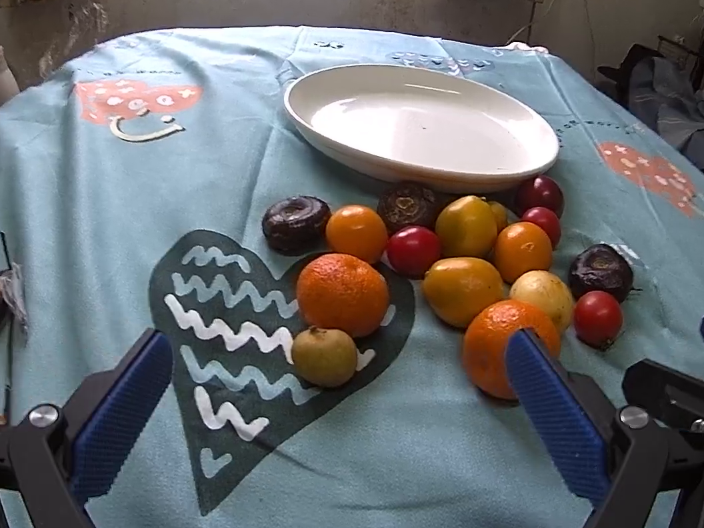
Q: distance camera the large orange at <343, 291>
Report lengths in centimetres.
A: Around 18.5 centimetres.
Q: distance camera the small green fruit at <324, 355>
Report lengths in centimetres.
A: Around 16.5 centimetres.
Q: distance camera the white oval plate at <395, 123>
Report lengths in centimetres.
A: Around 39.0 centimetres.
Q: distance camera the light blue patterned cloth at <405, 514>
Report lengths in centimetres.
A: Around 12.4 centimetres.
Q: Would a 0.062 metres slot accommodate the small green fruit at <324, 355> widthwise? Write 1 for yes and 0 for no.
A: 1
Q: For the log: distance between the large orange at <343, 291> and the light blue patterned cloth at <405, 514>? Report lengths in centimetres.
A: I get 10.3 centimetres.
